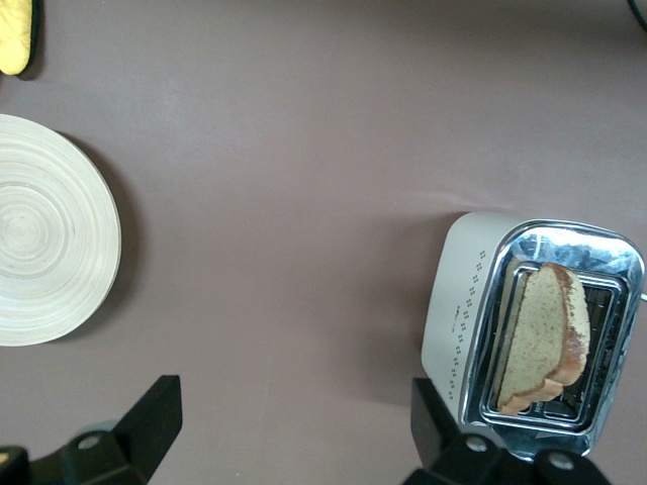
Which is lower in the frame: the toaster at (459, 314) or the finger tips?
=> The finger tips.
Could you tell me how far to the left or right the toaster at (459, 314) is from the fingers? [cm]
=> 16.3 centimetres right.
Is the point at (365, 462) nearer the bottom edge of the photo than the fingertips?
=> Yes.
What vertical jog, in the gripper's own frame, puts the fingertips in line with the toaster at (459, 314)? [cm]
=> 5.1 centimetres down.
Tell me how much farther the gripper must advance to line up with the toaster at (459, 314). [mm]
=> 268 millimetres.
